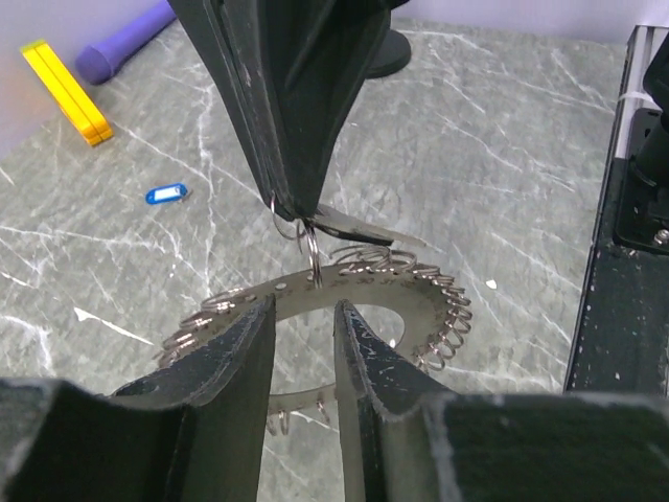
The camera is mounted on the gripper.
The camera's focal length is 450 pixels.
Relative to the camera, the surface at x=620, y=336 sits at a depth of 0.367 m.
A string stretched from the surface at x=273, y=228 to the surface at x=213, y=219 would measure 0.070 m.
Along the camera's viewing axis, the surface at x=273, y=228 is 0.470 m out.
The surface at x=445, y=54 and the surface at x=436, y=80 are 0.060 m apart.
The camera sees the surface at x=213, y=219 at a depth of 0.486 m.
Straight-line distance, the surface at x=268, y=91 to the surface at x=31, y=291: 0.449 m.
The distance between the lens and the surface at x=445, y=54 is 0.626 m.
